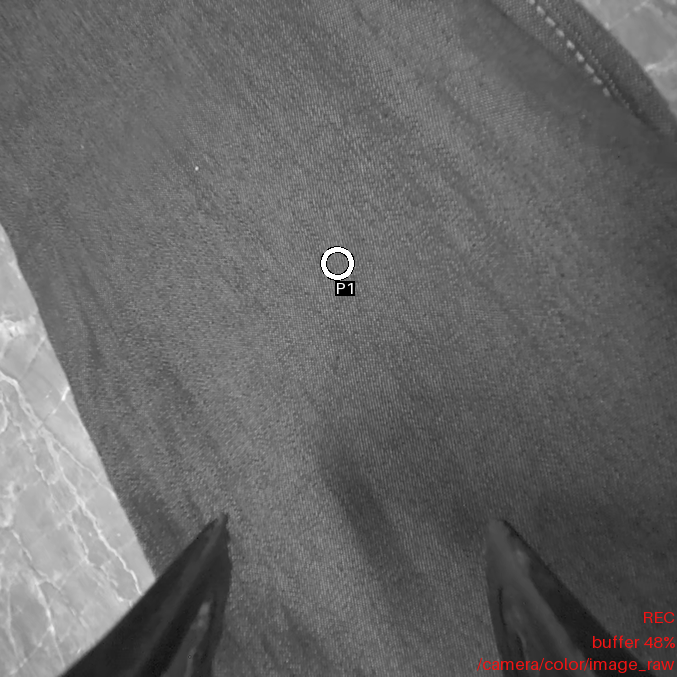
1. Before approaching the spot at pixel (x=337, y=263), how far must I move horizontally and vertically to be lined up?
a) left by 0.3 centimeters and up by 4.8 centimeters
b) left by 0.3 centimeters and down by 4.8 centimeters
a
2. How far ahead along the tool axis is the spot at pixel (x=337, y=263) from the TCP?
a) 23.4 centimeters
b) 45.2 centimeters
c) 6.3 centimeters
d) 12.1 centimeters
c
